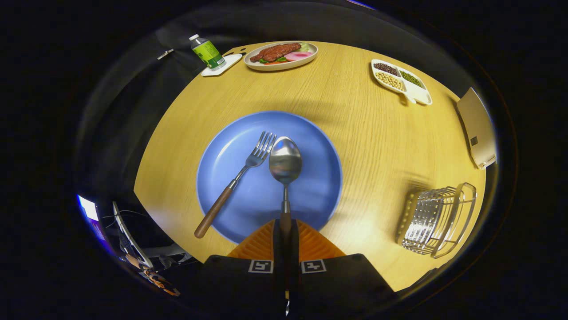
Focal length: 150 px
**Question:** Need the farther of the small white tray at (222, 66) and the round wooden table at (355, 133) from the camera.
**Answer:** The small white tray

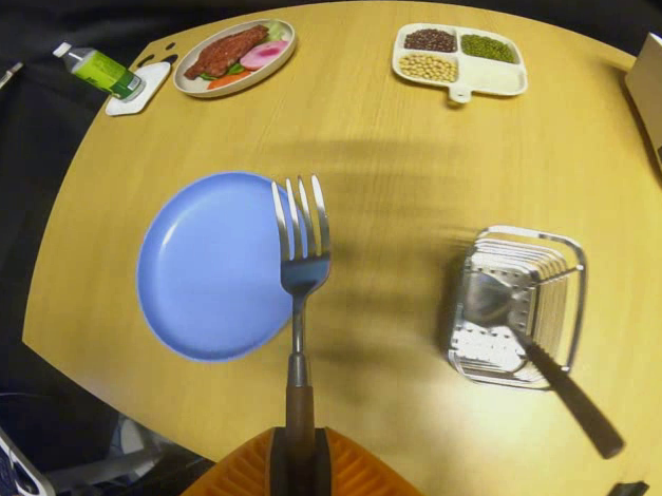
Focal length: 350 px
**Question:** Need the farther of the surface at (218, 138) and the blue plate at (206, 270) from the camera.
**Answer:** The surface at (218, 138)

